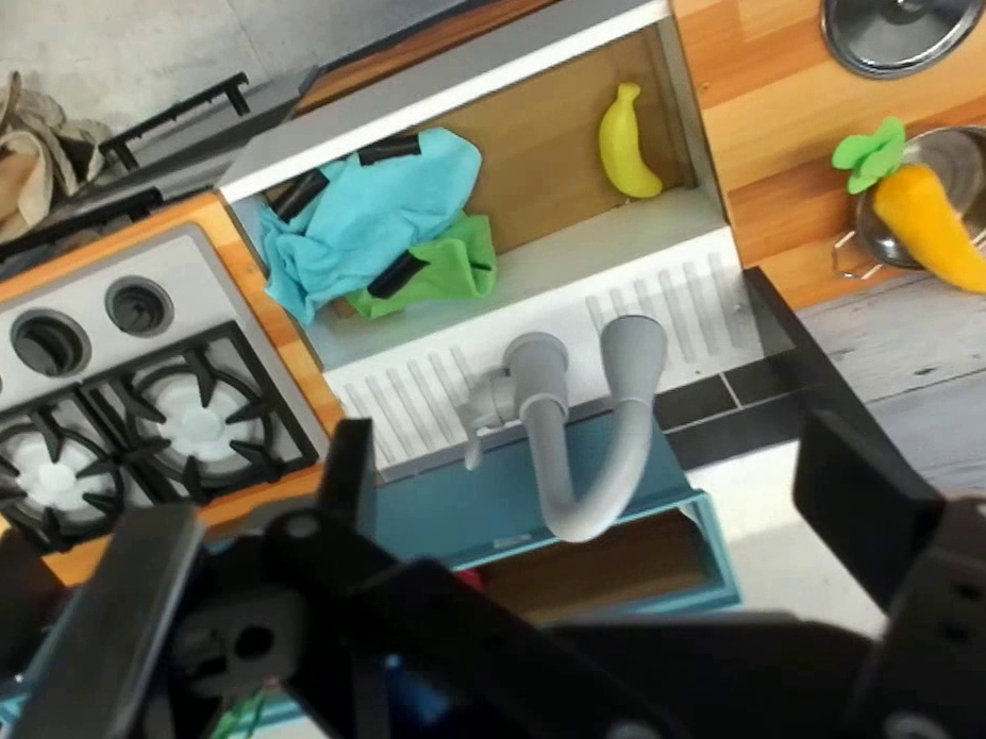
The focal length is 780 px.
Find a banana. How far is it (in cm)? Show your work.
Position in the image: (622, 150)
Opposite edges: (613, 93), (638, 199)
Size in pixels = sqrt((638 - 613)^2 + (199 - 93)^2) = 109 px
Physical size ≈ 8.2 cm
Depth = focal length * physical size / size in pixels = 780 * 8.2 / 109 = 58.7 cm
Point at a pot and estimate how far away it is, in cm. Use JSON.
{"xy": [963, 164], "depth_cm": 50.1}
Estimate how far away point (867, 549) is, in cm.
13.5
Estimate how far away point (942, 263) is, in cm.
48.9
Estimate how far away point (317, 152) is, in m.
0.550
